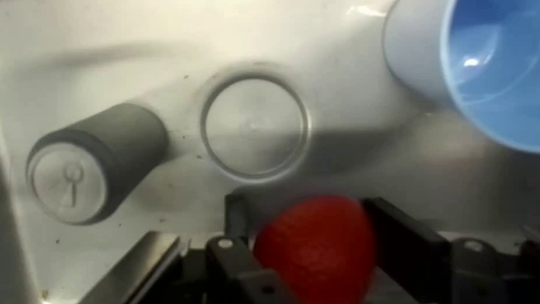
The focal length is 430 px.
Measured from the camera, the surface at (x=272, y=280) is 9.8cm away.
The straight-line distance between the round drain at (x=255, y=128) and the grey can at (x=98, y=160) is 6.9cm.
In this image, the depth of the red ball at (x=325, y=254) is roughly 14.0cm.
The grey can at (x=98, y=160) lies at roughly 11.3cm from the camera.
